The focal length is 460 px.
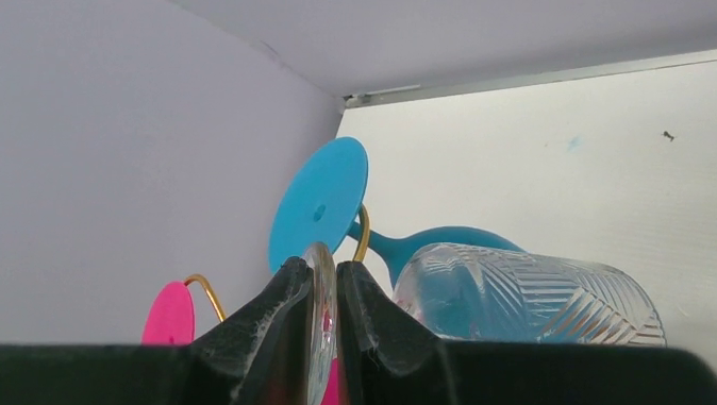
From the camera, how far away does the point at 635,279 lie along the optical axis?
0.402 meters

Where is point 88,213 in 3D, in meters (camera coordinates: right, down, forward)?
(-0.390, 0.015, 0.638)

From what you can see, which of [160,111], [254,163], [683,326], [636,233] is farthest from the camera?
[254,163]

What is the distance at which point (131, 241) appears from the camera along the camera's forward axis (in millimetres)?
677

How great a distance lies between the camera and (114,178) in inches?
25.82

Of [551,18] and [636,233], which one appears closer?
[636,233]

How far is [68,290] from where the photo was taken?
0.629 metres

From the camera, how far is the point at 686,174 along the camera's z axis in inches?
15.99

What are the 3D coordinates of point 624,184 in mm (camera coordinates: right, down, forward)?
(248, -17, 440)

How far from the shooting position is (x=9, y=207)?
1.895ft

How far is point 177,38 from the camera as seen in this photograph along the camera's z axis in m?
0.694

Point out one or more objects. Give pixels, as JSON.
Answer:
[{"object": "clear patterned wine glass", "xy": [533, 298]}]

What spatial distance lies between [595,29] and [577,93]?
0.066 metres

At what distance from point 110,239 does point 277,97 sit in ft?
1.192

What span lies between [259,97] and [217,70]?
8.3 centimetres

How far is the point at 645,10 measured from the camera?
1.406ft

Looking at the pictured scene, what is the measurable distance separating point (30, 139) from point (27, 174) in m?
0.047

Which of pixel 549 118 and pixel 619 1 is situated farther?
pixel 549 118
